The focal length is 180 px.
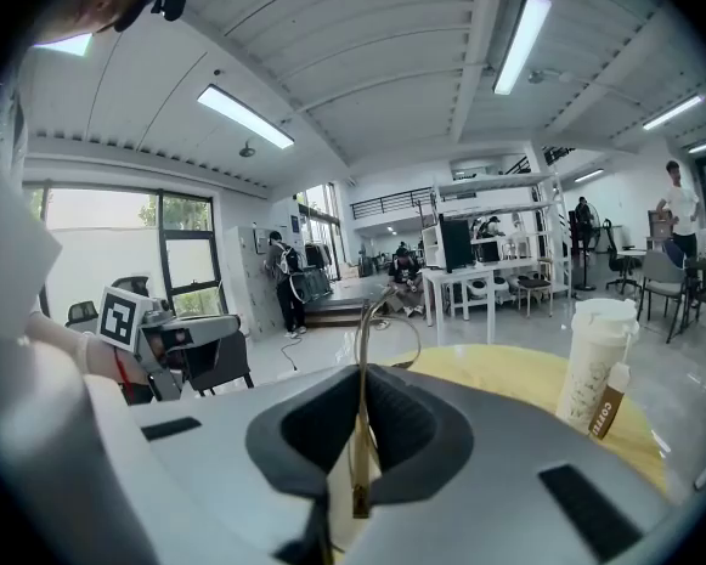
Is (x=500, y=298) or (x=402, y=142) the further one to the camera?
(x=402, y=142)

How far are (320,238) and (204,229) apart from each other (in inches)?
114.33

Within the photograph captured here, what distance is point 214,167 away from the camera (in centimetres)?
228.5

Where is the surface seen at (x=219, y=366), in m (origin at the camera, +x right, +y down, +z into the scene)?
(-0.819, 0.514, 0.939)

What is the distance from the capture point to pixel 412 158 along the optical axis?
2.662m

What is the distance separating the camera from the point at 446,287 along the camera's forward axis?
2603 millimetres

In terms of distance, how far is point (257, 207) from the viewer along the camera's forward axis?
11.163 feet

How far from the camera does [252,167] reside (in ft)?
8.627

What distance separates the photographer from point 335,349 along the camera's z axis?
2.165m

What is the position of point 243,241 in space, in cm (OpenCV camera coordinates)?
(-173.2, -64.1, 264.1)

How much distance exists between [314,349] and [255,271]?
159.7cm

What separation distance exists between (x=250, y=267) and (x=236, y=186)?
1600 mm

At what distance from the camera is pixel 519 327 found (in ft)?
5.045

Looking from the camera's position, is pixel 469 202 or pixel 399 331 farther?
pixel 469 202

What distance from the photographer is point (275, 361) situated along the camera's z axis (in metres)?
2.057

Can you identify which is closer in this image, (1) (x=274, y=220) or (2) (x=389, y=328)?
(2) (x=389, y=328)

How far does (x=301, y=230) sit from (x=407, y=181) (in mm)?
3361

